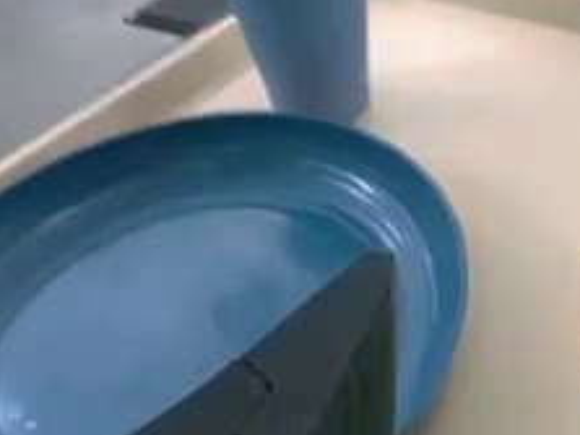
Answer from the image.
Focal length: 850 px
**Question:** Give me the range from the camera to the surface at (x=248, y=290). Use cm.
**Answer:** 39.3cm, roughly.

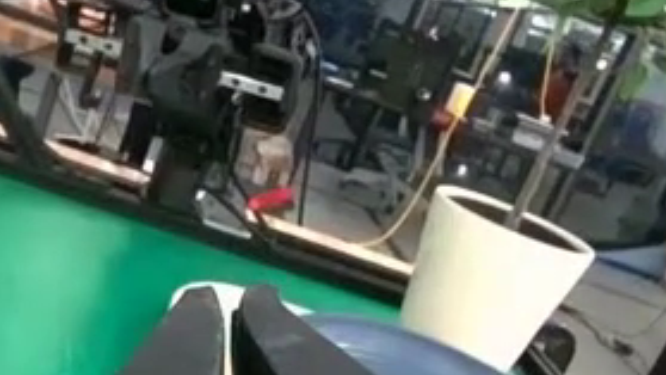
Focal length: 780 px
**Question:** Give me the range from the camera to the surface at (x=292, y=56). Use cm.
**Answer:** 58.1cm, roughly.

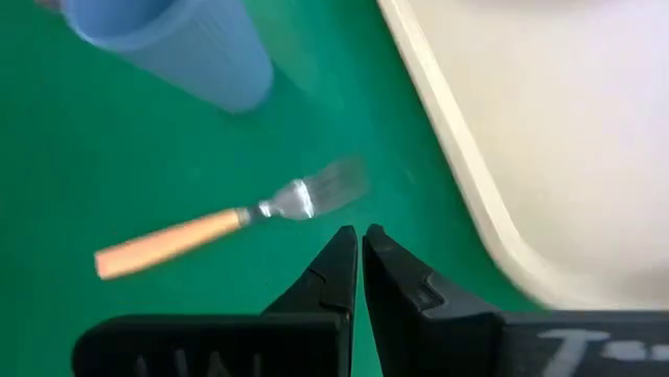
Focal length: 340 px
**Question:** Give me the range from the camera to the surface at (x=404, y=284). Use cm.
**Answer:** 6.7cm, roughly.

